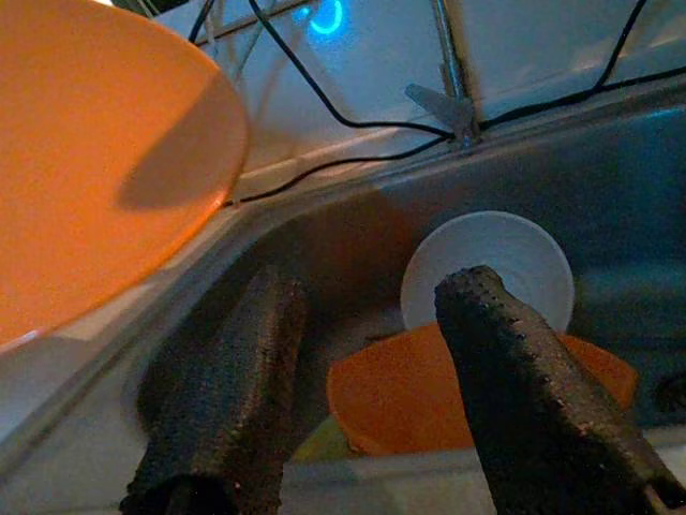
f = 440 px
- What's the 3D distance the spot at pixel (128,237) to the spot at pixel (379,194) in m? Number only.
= 0.328
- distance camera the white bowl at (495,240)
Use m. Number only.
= 0.430
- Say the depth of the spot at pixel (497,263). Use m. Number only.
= 0.429
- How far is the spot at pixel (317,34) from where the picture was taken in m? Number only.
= 0.488
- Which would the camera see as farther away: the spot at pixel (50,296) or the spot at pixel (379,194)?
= spot at pixel (379,194)
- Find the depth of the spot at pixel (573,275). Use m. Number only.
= 0.457
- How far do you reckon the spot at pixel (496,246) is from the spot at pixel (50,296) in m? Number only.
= 0.378
